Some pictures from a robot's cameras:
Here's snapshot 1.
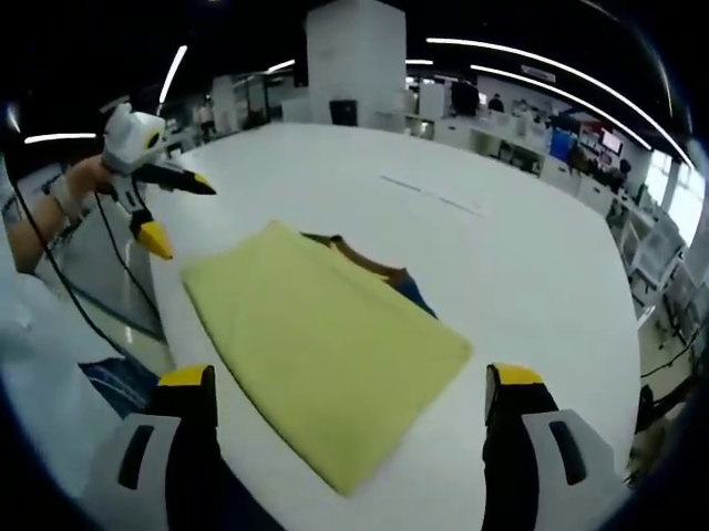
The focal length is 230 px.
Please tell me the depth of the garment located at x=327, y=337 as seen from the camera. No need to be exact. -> ~23 centimetres
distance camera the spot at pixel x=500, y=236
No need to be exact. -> ~38 centimetres
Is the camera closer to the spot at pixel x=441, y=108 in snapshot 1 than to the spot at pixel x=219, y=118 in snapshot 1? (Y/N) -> Y
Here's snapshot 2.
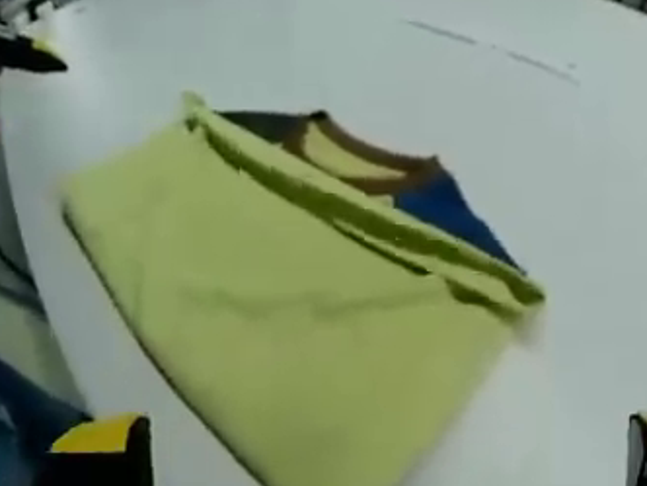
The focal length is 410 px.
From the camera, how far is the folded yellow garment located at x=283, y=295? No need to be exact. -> ~24 centimetres
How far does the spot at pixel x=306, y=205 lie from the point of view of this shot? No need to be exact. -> ~28 centimetres
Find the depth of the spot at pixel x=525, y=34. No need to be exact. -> ~50 centimetres
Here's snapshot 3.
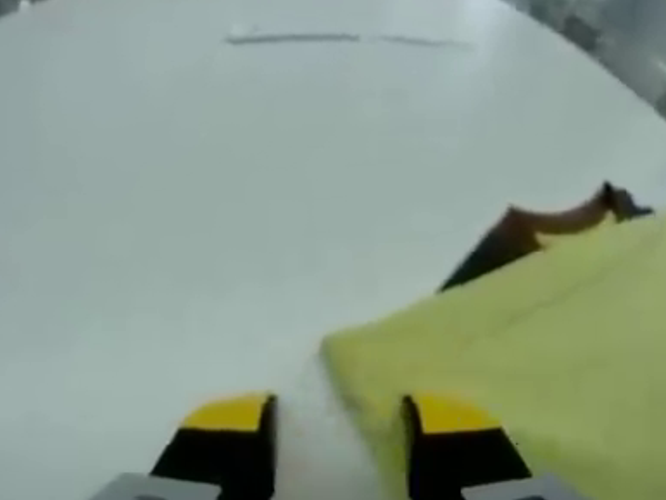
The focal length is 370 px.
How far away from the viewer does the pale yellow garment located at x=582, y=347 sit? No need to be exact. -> ~15 centimetres
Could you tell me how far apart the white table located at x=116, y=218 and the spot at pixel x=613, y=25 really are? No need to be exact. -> ~506 centimetres
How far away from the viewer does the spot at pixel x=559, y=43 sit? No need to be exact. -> ~56 centimetres
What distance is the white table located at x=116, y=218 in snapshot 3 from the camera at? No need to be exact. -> ~17 centimetres
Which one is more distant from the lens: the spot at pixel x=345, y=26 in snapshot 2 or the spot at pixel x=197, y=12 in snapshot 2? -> The spot at pixel x=197, y=12 in snapshot 2
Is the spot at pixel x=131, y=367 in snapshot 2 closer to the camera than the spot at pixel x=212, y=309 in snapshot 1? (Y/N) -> Y
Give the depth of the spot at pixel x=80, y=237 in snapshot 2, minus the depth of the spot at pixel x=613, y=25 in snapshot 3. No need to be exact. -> -246 centimetres
